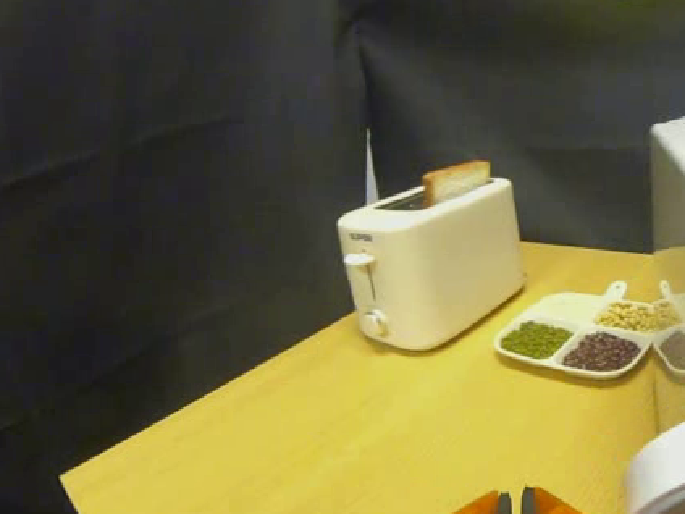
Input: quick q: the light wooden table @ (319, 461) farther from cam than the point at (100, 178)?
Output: No.
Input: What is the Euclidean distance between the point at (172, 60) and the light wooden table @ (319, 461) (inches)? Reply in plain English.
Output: I get 27.0 in.
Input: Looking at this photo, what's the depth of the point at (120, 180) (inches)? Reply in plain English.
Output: 29.4 in.
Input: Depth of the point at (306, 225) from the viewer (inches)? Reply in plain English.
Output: Roughly 36.9 in.
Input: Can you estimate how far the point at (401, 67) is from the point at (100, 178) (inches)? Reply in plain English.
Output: It's about 21.8 in.
